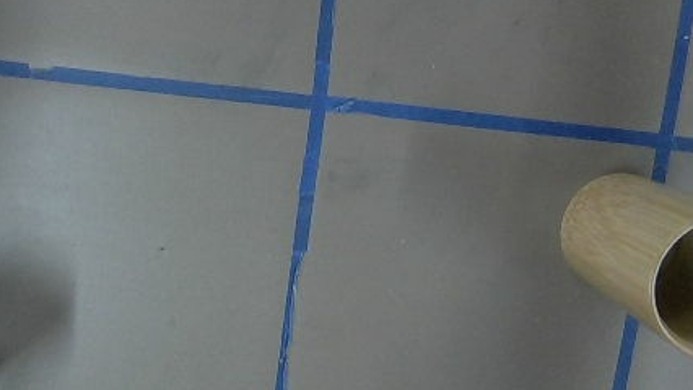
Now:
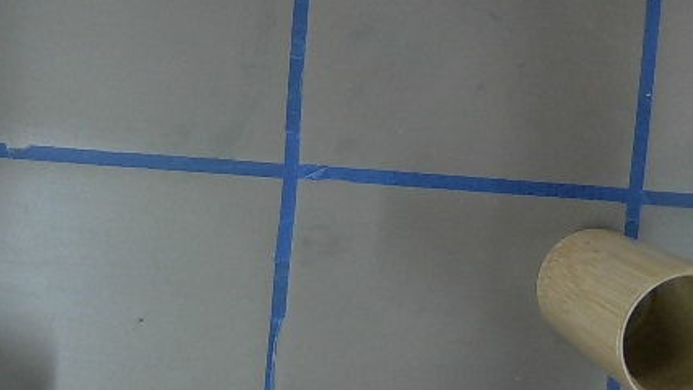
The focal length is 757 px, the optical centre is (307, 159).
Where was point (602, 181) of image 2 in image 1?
[633, 125]
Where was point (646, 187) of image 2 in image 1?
[677, 133]
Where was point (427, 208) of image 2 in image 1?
[455, 146]
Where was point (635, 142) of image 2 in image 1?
[670, 86]
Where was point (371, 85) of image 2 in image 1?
[405, 17]
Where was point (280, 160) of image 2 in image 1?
[308, 91]
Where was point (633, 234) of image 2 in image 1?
[661, 180]
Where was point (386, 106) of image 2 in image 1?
[419, 40]
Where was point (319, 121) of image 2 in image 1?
[350, 52]
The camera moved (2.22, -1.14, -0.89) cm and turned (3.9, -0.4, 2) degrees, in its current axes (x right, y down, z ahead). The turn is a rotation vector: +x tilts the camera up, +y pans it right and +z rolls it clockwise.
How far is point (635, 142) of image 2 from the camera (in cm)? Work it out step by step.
Match in image 1: (670, 86)
Lens distortion: small
Corrected for the turn = (670, 86) rotated by (-3.9, 0.4, -2) degrees = (673, 125)
Parallax in x = 673 - 635 = 38 px
Pixels from centre = 673 - 307 = 366 px
Depth = (focal length * move right - pixels from centre * move ahead) / parallax = (757 * 2.22 - 366 * (-0.89)) / 38 = (1680.54 - (-325.74)) / 38 = 2006.28 / 38 = 52.8 cm
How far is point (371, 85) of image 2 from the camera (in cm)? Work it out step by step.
Match in image 1: (405, 17)
Lens distortion: small
Corrected for the turn = (405, 17) rotated by (-3.9, 0.4, -2) degrees = (405, 66)
Parallax in x = 405 - 371 = 34 px
Pixels from centre = 405 - 307 = 98 px
Depth = (focal length * move right - pixels from centre * move ahead) / parallax = (757 * 2.22 - 98 * (-0.89)) / 34 = (1680.54 - (-87.22)) / 34 = 1767.76 / 34 = 52.0 cm
